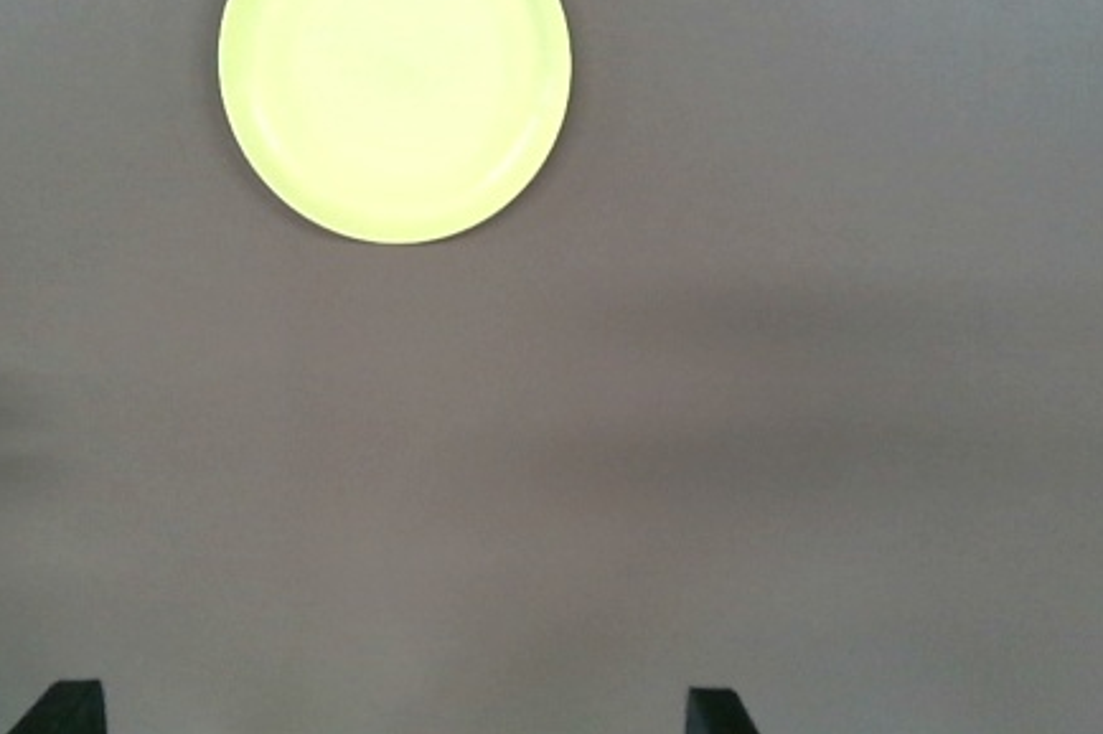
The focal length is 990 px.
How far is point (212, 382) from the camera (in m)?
0.58
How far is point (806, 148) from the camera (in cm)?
55.8
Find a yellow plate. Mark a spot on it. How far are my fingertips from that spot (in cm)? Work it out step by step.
Where the fingertips would meet: pixel (406, 712), depth ~ 16.4 cm
Yellow plate: pixel (395, 57), depth ~ 52.5 cm
Forward = object depth - fingertip depth = 52.5 - 16.4 = 36.1 cm
Right of the fingertips ~ -3.0 cm
Down from the fingertips ~ -21.9 cm
Straight-line distance = sqrt(forward**2 + right**2 + down**2) = sqrt(36.1**2 + (-3.0)**2 + (-21.9)**2) = 42.3 cm
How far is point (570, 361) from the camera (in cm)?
58.7
